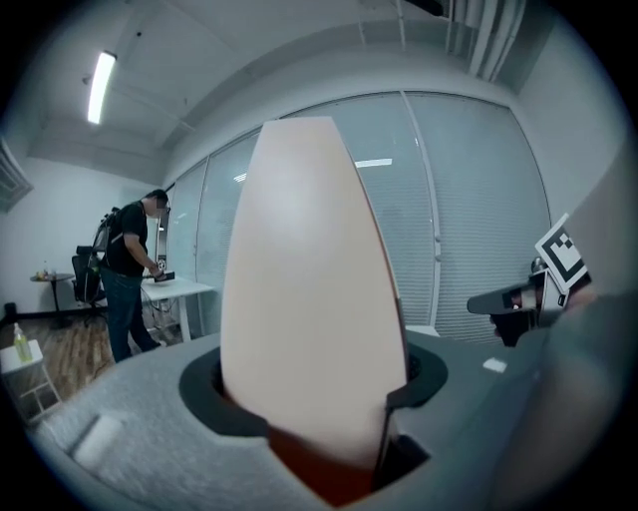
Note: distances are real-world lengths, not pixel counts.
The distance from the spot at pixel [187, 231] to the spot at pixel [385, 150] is 2234 millimeters.
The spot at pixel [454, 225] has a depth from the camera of 684 millimeters.
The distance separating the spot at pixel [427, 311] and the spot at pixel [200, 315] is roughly 2142 millimeters.
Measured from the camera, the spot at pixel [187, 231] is 1538 millimeters away.
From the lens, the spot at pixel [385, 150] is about 815 millimeters away.
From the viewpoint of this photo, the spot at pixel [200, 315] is 1417 millimeters away.
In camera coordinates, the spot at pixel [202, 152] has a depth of 1534 millimeters.
